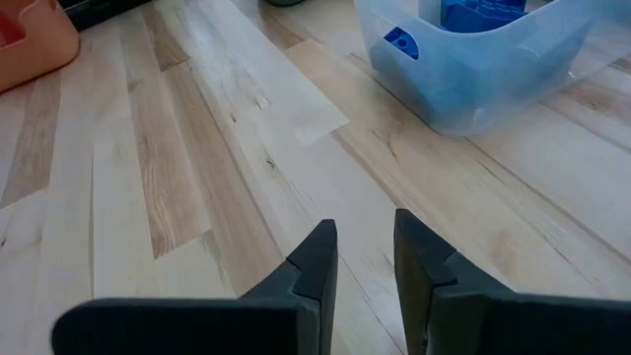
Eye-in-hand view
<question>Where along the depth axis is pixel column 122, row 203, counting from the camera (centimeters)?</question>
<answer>25.9 cm or so.</answer>
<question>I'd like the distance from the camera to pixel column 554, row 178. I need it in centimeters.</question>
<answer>The depth is 18.9 cm.</answer>
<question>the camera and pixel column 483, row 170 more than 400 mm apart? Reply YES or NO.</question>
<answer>NO</answer>
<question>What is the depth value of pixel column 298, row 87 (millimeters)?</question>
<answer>The depth is 305 mm.</answer>
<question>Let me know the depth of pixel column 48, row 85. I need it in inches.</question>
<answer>Maybe 17.3 in.</answer>
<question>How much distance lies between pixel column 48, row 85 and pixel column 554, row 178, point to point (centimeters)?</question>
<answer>58.7 cm or so.</answer>
